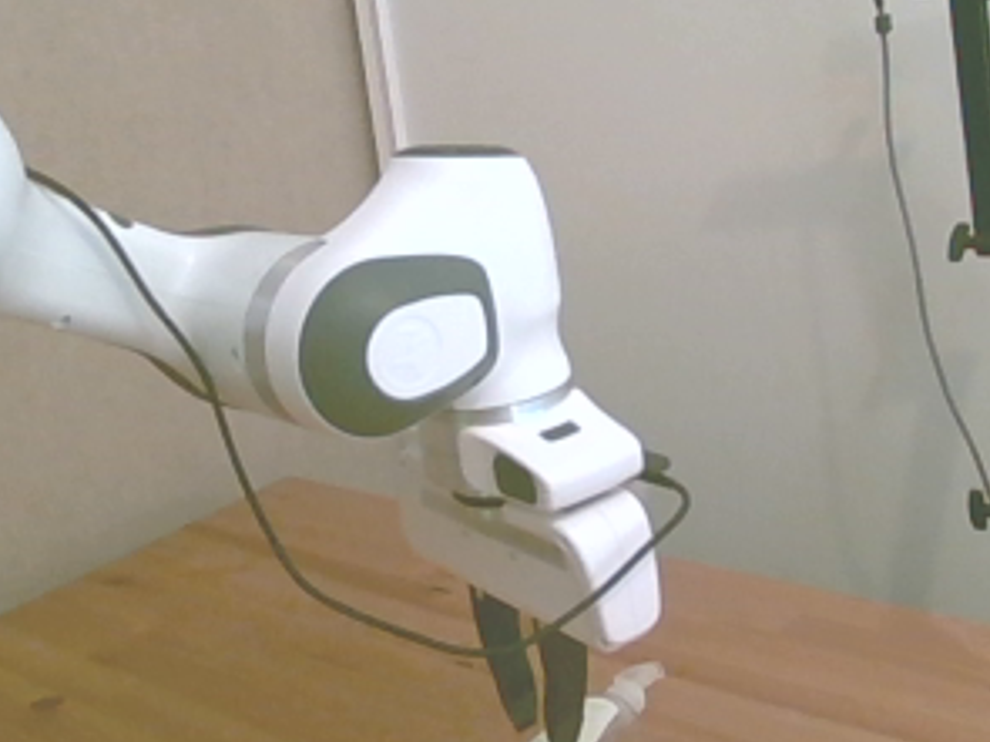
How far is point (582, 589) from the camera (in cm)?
66.4
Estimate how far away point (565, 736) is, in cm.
75.1
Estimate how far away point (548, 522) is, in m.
0.657
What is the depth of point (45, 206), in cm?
60.3
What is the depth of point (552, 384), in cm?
68.4
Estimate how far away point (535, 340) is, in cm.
67.7
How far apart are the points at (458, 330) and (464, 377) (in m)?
0.023
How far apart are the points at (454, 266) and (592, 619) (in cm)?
19.2
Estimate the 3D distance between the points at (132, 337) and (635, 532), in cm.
26.9
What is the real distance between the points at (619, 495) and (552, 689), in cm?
13.7
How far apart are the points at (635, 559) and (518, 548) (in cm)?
7.5
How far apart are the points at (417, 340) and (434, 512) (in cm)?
19.3
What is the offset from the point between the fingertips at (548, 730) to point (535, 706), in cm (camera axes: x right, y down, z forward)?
-0.7, -1.1, 1.0
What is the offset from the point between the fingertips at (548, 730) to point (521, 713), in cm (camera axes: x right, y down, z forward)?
-1.6, -0.8, 0.5
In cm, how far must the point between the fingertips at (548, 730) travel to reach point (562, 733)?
2.5
